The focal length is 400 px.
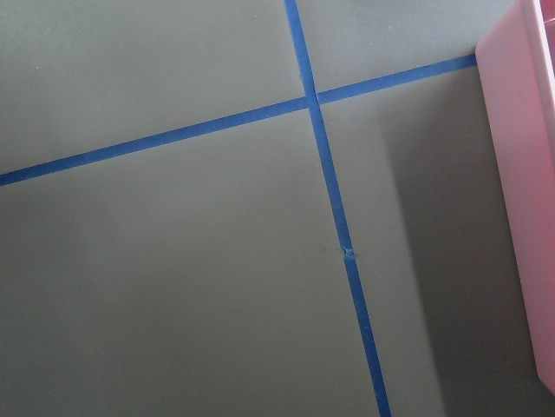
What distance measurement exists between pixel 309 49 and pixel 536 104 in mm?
175

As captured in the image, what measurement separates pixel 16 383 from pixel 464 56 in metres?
0.493

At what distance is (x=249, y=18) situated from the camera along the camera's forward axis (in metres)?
0.340

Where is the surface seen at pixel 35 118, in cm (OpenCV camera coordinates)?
(-21.4, -8.1, 35.5)

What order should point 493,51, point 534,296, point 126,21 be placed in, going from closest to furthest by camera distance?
point 493,51
point 534,296
point 126,21

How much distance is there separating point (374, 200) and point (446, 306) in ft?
0.365

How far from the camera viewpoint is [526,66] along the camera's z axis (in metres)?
0.257

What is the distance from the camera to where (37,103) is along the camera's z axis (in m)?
0.354

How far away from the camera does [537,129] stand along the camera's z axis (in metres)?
0.262

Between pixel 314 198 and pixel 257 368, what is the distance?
160 mm

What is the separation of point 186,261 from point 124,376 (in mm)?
122

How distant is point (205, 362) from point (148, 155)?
191 mm

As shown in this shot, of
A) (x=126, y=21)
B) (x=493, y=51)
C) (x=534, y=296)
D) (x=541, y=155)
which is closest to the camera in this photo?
(x=541, y=155)

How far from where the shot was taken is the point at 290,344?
1.175ft

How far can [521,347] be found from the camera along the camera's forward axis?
34.8cm

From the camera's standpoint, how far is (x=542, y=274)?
0.982ft

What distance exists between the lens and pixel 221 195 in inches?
13.85

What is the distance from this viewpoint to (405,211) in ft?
1.131

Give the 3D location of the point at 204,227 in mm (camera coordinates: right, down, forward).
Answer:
(-65, 14, 355)

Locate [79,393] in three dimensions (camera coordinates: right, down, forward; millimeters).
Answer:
(-183, 169, 371)

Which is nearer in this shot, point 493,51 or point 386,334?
point 493,51

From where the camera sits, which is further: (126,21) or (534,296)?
(126,21)

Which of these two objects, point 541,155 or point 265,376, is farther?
point 265,376
